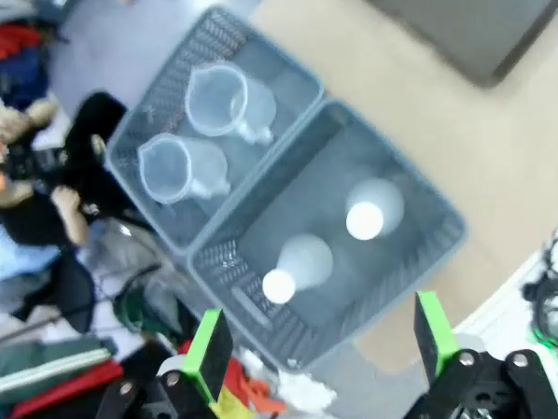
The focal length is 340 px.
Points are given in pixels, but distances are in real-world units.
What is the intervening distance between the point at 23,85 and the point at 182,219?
8.429 feet

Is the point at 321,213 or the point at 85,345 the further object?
the point at 85,345

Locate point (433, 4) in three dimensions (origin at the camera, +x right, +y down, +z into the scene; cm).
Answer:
(23.2, -31.3, 41.0)

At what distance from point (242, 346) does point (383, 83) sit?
141.1cm

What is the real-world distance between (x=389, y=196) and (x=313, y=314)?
0.232 metres

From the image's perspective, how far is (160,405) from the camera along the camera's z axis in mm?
86

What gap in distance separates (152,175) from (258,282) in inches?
9.30

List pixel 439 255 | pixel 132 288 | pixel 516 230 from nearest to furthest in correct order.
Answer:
pixel 439 255
pixel 516 230
pixel 132 288

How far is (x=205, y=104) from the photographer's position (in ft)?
1.560

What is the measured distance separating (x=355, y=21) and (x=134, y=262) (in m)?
1.827

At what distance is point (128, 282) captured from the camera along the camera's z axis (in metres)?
1.694

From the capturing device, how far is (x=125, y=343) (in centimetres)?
179.2

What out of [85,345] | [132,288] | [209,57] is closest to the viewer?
[209,57]

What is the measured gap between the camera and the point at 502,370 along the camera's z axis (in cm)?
7.5

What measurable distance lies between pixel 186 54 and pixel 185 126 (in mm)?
151

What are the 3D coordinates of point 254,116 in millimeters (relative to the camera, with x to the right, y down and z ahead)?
(-34, -126, 446)

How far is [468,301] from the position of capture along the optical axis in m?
0.445

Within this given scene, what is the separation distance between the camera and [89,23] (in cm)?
191.1

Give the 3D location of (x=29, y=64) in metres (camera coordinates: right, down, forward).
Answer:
(-1.816, -1.051, 1.816)

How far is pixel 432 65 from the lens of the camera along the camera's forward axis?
0.430m

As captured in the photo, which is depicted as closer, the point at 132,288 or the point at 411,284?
the point at 411,284

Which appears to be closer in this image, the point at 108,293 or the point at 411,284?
the point at 411,284

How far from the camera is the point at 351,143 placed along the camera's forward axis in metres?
0.482
